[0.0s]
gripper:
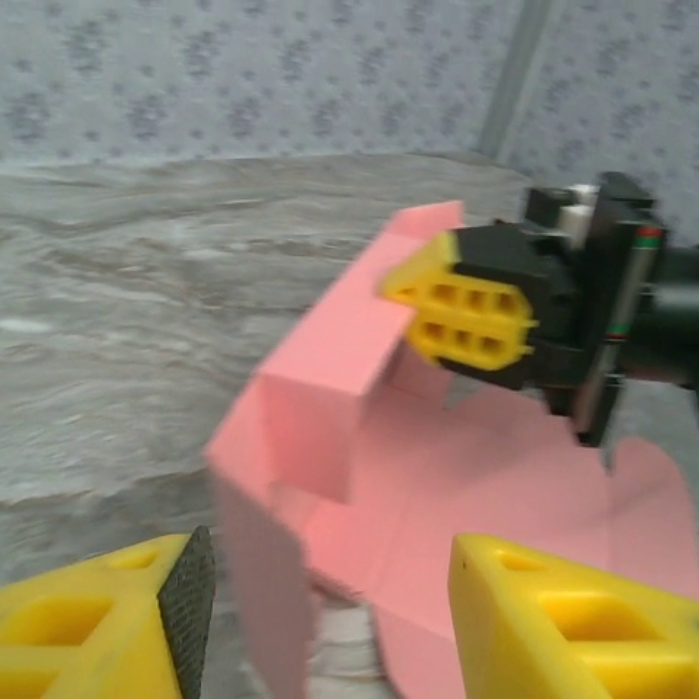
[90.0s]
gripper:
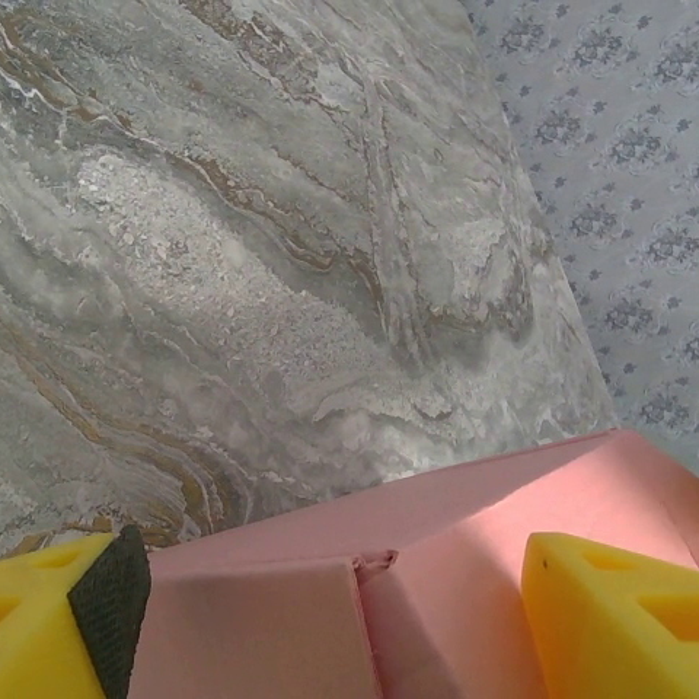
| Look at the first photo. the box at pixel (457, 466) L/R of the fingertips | right |
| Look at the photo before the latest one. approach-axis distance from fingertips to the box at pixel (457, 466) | 18.8cm |
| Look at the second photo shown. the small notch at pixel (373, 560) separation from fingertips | 1.5cm |
